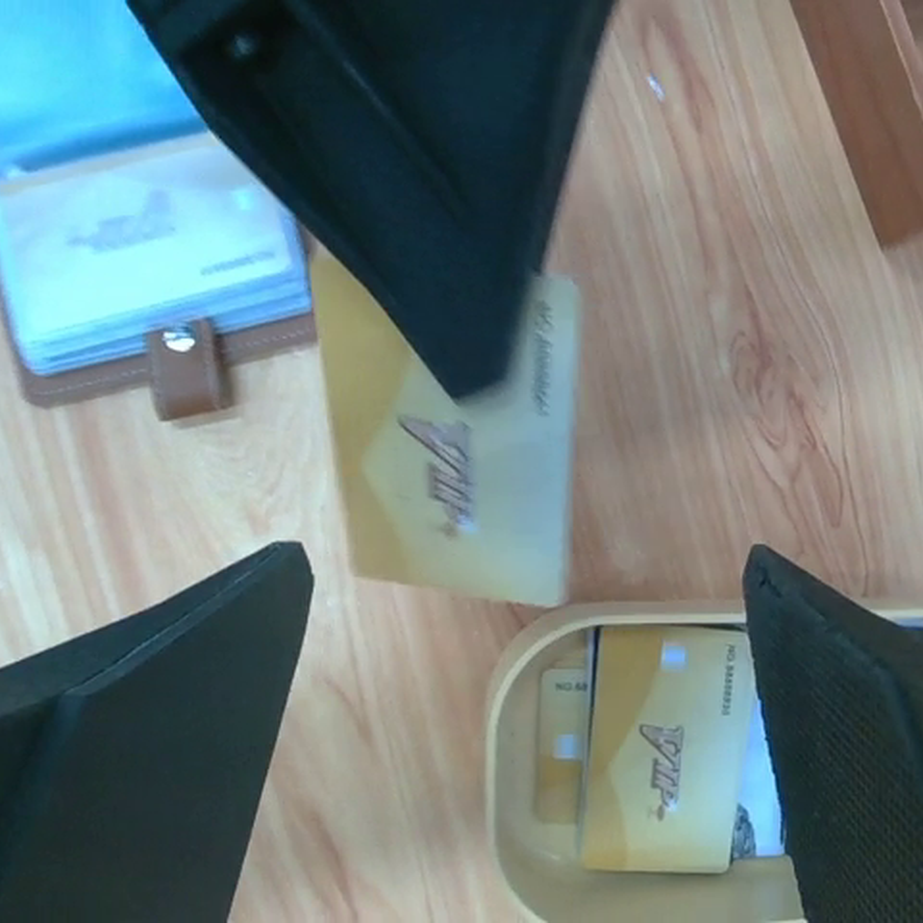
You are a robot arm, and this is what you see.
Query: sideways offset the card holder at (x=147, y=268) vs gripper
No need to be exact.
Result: 127mm left
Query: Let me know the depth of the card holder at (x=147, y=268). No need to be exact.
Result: about 269mm
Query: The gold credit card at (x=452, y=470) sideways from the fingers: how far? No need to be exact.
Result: 15mm left
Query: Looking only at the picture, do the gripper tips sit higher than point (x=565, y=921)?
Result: yes
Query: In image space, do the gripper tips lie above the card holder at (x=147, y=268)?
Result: no
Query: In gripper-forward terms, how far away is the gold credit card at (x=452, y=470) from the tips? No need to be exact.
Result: about 32mm
